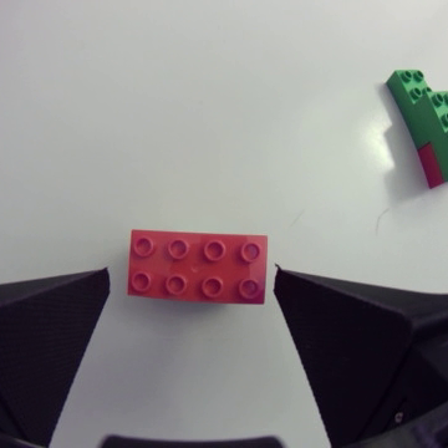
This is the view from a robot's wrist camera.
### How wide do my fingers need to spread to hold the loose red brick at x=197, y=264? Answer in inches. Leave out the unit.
1.2

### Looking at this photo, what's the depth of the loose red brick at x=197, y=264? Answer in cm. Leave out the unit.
12.5

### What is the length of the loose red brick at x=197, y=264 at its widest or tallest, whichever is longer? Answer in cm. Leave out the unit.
6.3

